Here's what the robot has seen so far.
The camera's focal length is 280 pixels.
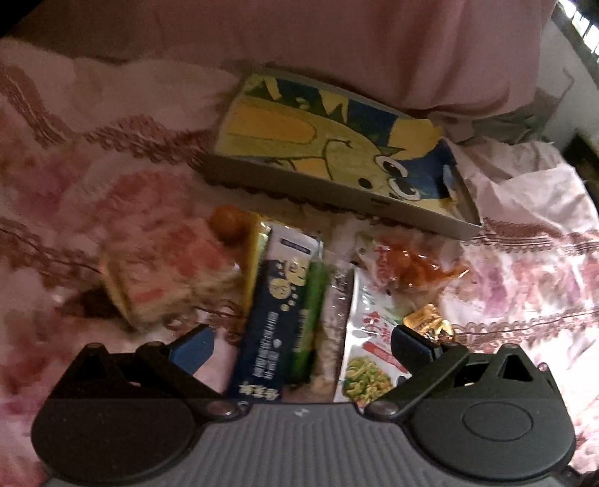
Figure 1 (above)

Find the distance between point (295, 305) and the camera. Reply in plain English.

The depth is 22.3 centimeters.

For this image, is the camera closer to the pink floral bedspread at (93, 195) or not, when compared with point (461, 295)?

Yep

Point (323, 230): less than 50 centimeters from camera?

Yep

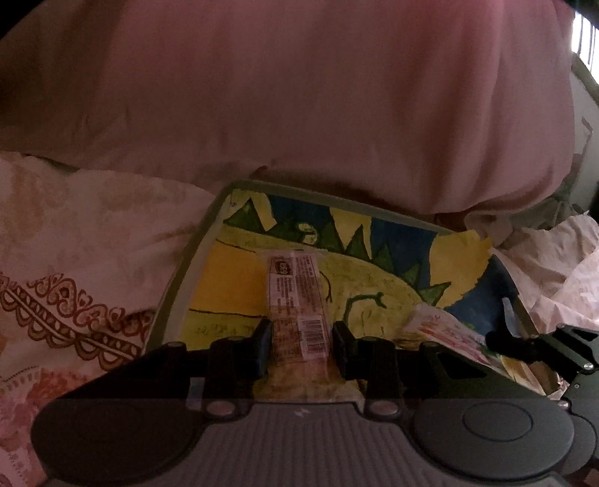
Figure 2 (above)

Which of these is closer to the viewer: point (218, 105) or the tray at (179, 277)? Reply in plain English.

Pretty sure it's the tray at (179, 277).

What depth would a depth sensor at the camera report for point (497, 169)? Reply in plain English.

34.7 centimeters or so.

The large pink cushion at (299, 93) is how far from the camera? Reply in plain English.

Approximately 36.9 centimeters.

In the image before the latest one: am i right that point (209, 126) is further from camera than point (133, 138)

Yep

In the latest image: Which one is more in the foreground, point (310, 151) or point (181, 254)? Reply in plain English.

Point (181, 254).

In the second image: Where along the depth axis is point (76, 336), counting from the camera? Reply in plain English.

Maybe 14.8 centimeters.

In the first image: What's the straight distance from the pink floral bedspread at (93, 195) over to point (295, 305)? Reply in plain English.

About 23.7 centimeters, straight-line.

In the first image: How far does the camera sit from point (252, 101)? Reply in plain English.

About 35.0 centimeters.

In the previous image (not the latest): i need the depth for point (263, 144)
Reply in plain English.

Approximately 31.6 centimeters.

